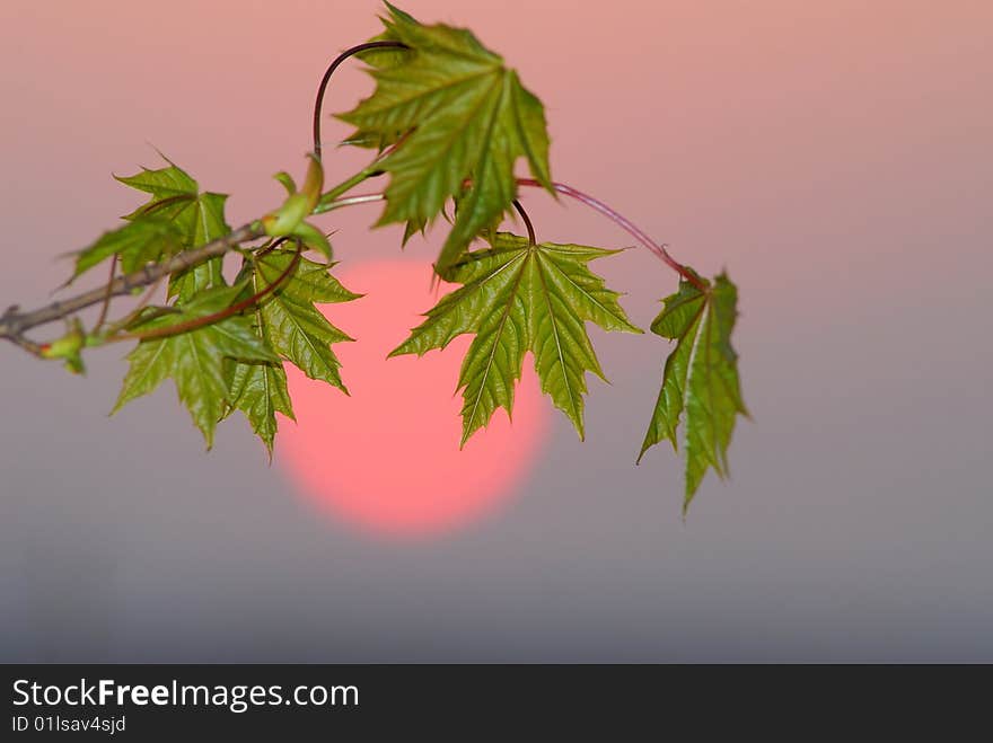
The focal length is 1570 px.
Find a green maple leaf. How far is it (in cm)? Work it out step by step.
Position in the image: (521, 323)
Endpoints: (390, 354), (616, 250)
Size in the image = sqrt((616 - 390)**2 + (354 - 250)**2) = 249 px
Real size ~ 7.5 cm
Distance = focal length * real size / size in the image = 1570 * 7.5 / 249 = 47.3 cm
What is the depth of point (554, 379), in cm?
46.0
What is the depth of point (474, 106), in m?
0.341
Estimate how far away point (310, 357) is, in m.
0.462
